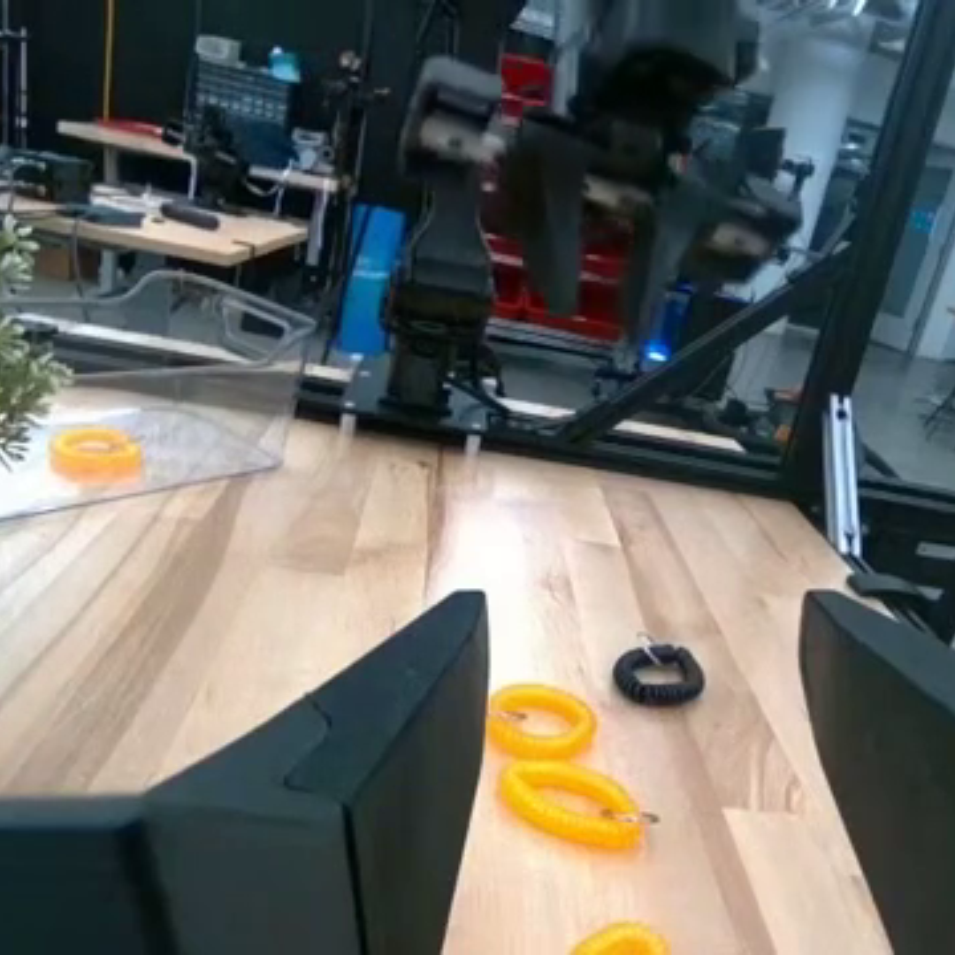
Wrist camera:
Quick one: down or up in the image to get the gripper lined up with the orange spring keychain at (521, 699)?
down
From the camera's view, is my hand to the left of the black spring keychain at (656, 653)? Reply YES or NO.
YES
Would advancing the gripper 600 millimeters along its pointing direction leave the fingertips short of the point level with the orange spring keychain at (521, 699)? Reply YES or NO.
NO
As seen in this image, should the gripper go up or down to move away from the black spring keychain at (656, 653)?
up
